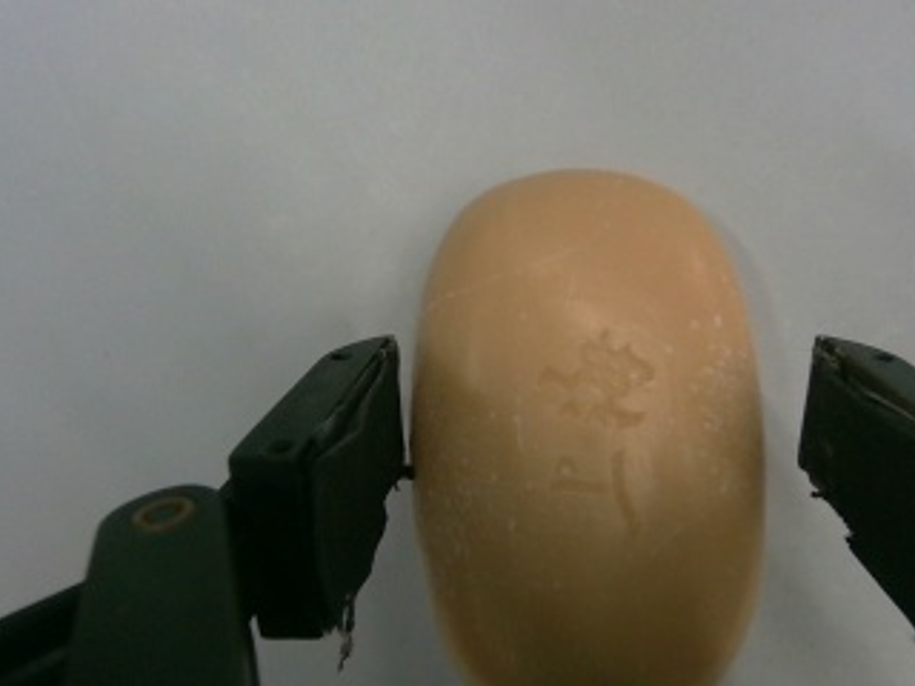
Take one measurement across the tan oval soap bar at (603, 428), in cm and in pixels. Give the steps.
True size ≈ 4.8 cm
Edge pixels: (413, 428), (759, 428)
Size in the image = 759 - 413 = 346 px
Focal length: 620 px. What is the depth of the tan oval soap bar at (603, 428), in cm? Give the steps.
Distance from the camera = focal length * true size / size in the image = 620 * 4.8 / 346 = 8.6 cm
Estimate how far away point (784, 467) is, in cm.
12.3
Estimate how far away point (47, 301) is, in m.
0.121
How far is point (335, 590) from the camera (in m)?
0.070
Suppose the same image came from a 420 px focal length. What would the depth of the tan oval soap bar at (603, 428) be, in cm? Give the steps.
Distance from the camera = focal length * true size / size in the image = 420 * 4.8 / 346 = 5.8 cm
